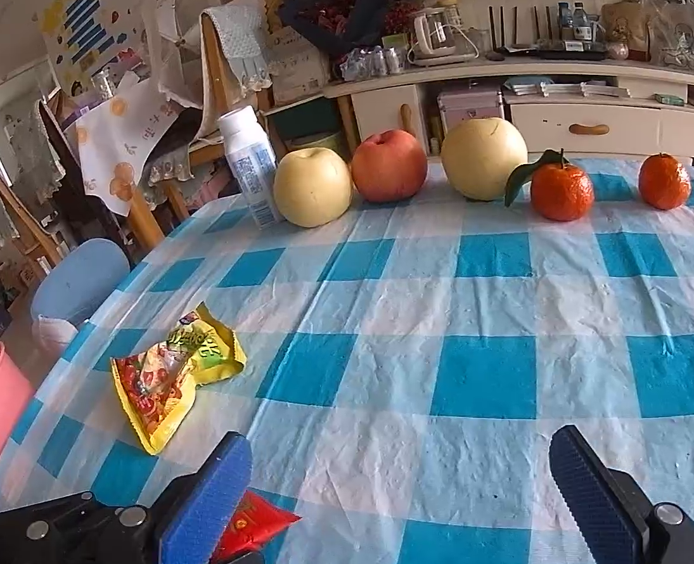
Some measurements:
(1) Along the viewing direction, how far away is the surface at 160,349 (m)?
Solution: Roughly 0.263 m
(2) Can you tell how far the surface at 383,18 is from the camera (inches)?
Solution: Roughly 48.8 in
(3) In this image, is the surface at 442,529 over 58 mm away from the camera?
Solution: Yep
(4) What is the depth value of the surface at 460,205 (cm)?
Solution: Roughly 35.0 cm
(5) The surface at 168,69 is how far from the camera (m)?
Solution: Roughly 1.184 m
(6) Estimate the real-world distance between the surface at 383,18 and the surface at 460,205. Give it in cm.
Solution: Roughly 129.6 cm
